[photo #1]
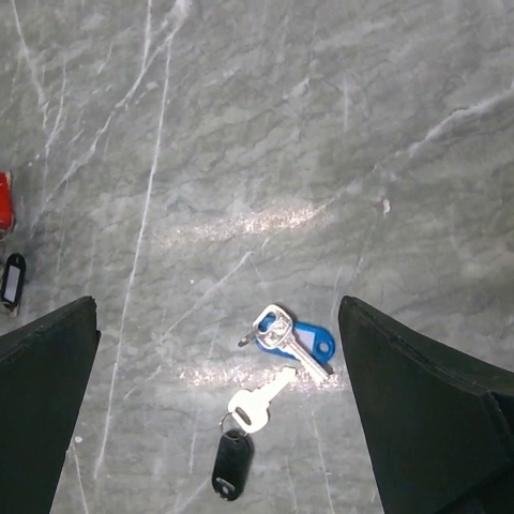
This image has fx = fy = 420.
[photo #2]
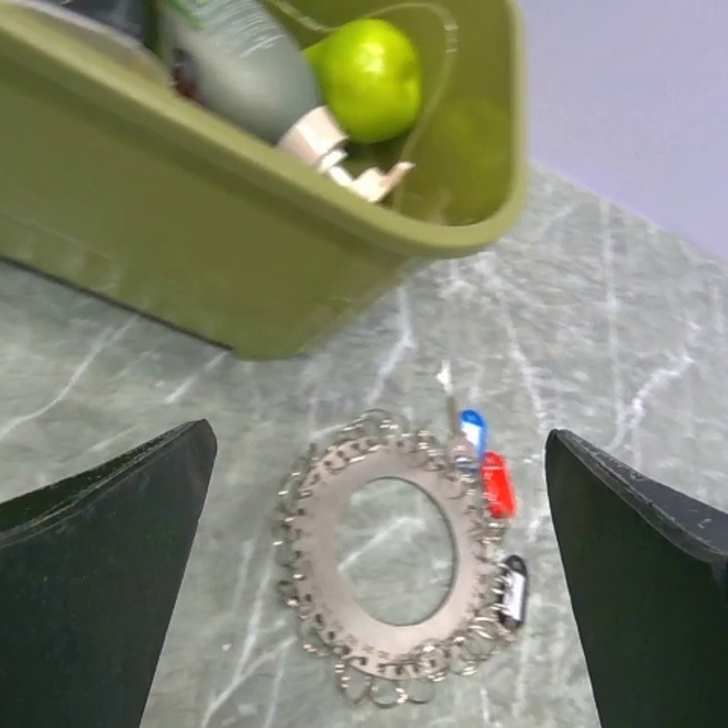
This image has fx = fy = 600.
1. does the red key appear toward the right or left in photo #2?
right
